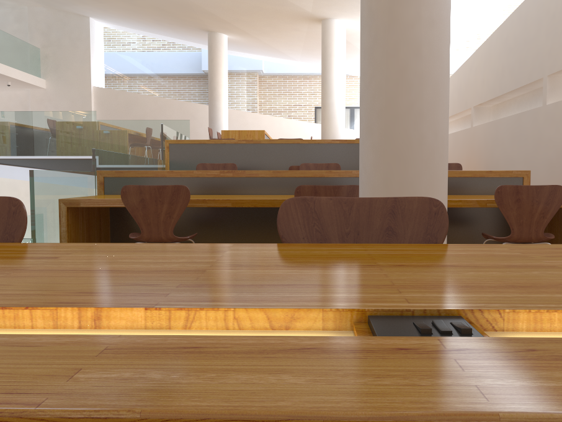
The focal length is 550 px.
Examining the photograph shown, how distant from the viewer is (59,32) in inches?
543

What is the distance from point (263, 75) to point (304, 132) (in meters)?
1.81

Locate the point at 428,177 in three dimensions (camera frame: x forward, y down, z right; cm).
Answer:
(250, -15, 68)

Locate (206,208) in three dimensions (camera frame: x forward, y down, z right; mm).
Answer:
(4041, -16, -546)

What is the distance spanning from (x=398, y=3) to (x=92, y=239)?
97.8 inches

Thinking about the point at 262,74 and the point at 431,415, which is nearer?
the point at 431,415

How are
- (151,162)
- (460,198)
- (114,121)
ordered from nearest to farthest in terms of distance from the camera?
(460,198) < (151,162) < (114,121)

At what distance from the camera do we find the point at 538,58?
16.6ft

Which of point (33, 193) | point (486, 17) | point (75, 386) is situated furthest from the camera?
point (486, 17)

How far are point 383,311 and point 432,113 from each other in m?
2.11

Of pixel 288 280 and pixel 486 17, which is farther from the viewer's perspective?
pixel 486 17

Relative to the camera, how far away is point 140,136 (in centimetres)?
949

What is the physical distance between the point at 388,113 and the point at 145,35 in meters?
12.8

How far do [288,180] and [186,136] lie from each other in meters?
5.74

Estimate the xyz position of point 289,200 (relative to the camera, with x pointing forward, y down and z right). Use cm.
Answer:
(126, -2, 2)

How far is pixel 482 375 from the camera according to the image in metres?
0.35

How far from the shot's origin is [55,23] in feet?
45.2

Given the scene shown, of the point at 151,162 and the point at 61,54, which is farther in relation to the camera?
the point at 61,54

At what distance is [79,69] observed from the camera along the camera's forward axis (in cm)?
1383

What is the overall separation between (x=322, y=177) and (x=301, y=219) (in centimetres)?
281

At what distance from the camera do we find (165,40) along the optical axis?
14.0 meters

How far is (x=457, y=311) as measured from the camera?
528mm

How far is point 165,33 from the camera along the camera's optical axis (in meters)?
13.6
